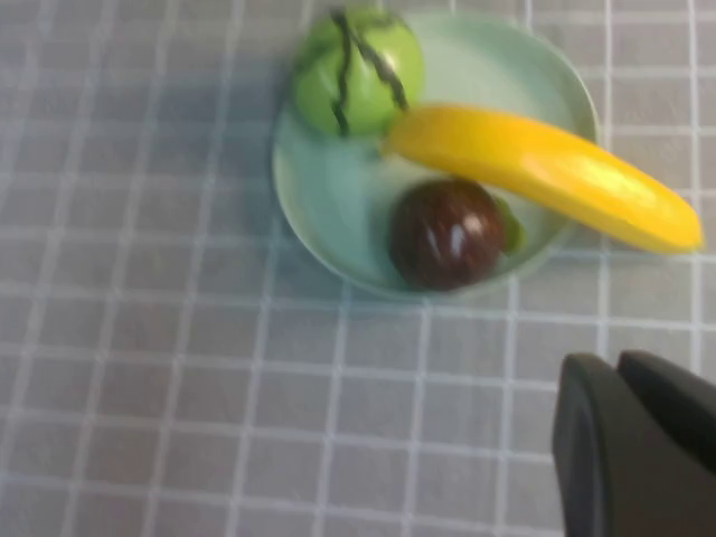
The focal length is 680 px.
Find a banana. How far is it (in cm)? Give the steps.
Location: (543, 172)
Opposite edges: (405, 114), (700, 227)
Span in the image = √((700 − 405)² + (227 − 114)²) = 316 px
Real span ≈ 16.5 cm
Distance = focal length × real span ÷ span in the image = 680 × 16.5 ÷ 316 = 35.5 cm
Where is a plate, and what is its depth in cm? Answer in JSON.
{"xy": [326, 203], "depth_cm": 41.6}
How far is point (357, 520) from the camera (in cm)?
37.2
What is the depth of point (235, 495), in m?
0.39
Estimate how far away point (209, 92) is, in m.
0.45
